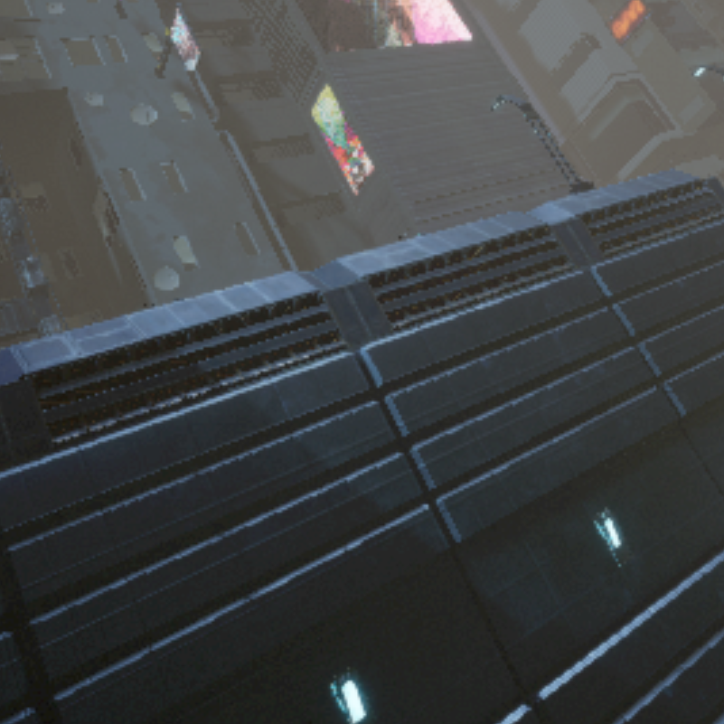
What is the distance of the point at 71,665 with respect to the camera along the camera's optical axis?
11.9m

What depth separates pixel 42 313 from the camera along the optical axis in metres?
25.1

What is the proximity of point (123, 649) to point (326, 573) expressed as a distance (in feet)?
9.37

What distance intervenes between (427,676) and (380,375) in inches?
181

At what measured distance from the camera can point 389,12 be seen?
73677 mm

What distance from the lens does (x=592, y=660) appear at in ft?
47.6

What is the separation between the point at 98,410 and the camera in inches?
552

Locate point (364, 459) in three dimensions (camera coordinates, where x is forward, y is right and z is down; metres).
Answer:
(14.55, 0.11, 1.45)

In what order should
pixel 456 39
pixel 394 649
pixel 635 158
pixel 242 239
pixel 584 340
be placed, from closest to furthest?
pixel 394 649
pixel 584 340
pixel 242 239
pixel 456 39
pixel 635 158

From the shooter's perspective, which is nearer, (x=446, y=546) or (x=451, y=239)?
(x=446, y=546)

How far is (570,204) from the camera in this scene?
790 inches

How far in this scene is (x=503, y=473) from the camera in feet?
50.2

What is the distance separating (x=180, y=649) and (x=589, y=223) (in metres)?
12.4

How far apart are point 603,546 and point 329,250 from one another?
20.2 m

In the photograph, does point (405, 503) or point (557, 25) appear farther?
point (557, 25)

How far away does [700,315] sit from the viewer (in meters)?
18.9

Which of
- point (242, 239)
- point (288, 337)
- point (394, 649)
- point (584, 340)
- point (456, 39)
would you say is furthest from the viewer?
point (456, 39)

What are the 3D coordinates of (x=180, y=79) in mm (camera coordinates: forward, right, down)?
(32444, -6863, -10825)

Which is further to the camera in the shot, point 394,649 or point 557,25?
point 557,25

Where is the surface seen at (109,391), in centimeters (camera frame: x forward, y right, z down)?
(1389, -374, 32)

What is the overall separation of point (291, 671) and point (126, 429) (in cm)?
406

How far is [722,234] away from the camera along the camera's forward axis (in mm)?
20441

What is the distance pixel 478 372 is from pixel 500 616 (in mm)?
4044
